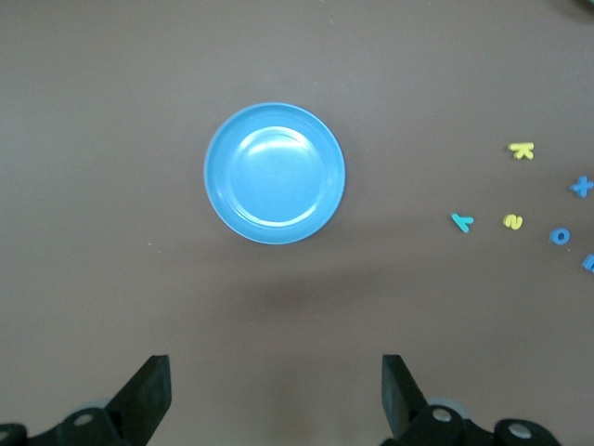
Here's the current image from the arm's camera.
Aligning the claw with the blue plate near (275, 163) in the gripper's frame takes 2.6 cm left and 12.3 cm up.
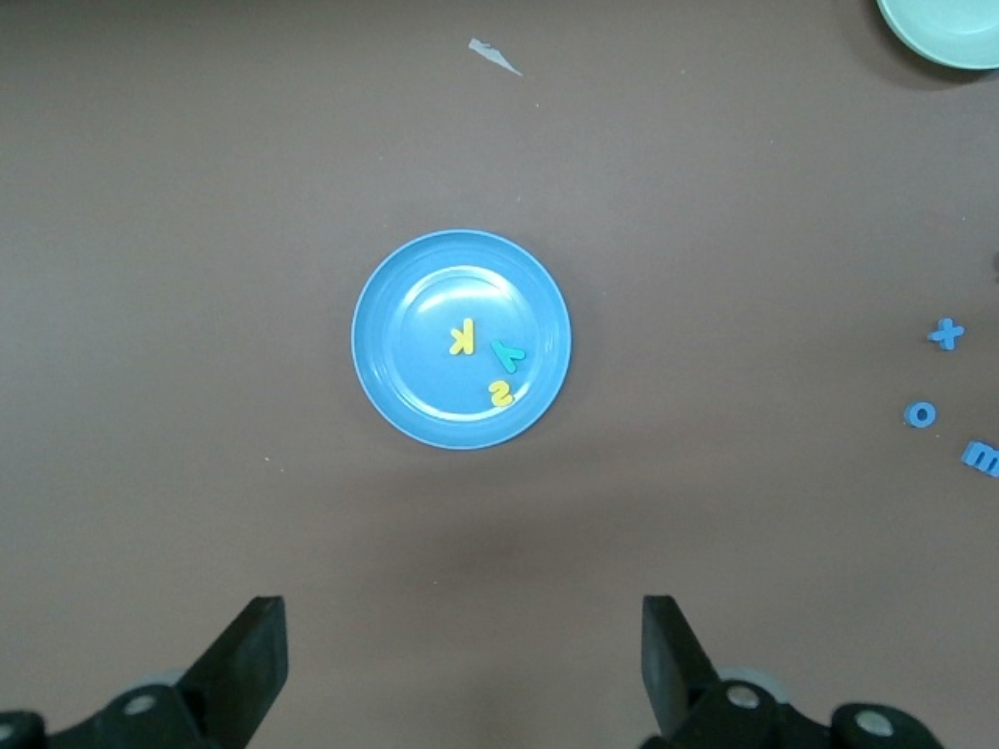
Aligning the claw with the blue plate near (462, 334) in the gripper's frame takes 2.9 cm left and 7.0 cm up.
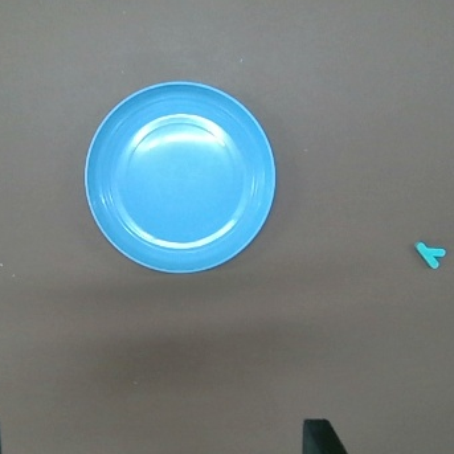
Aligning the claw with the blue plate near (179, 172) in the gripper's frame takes 0.3 cm right and 9.7 cm up.
